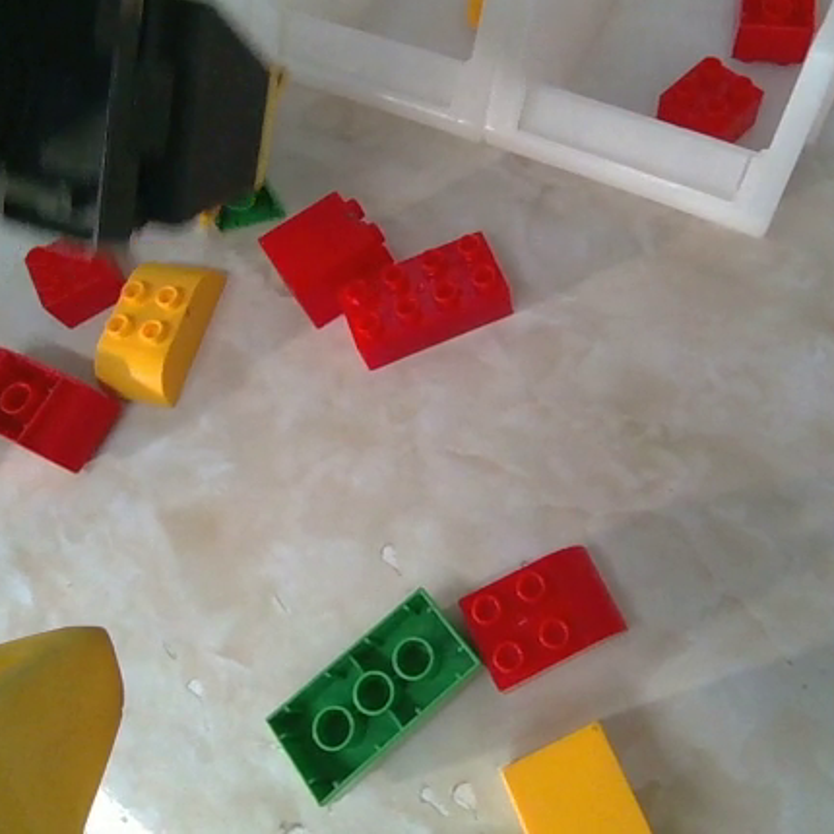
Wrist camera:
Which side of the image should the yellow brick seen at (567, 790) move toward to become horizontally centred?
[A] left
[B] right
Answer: A
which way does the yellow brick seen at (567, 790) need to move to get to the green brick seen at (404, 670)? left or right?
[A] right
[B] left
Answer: B
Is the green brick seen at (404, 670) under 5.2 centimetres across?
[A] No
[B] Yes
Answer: B
